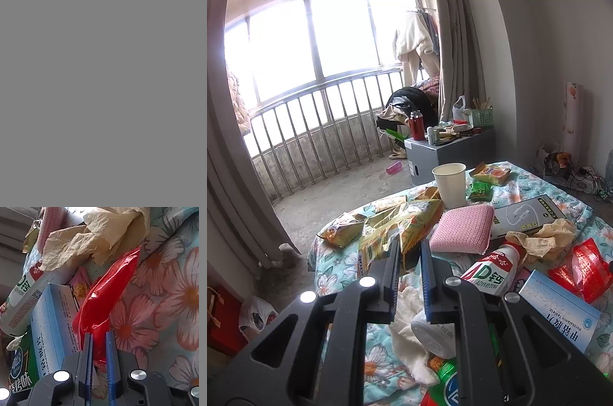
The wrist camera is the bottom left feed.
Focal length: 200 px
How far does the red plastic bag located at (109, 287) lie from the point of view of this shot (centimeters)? approx. 13.5 cm
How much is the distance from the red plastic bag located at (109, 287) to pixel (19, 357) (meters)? approx. 0.232 m
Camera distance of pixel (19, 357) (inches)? approx. 11.6 in
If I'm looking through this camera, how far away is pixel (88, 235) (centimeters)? approx. 20.1 cm
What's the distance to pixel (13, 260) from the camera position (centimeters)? approx. 140.4 cm
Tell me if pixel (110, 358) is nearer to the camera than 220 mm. yes
